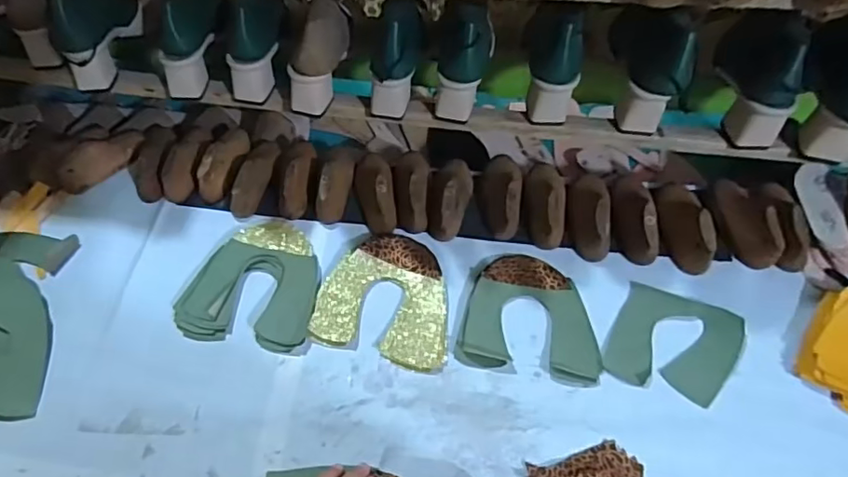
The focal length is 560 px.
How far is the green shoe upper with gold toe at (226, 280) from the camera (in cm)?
71.0
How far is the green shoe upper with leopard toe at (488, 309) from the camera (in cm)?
66.7
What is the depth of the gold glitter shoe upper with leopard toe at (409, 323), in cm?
68.3
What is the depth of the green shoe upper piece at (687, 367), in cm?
63.1
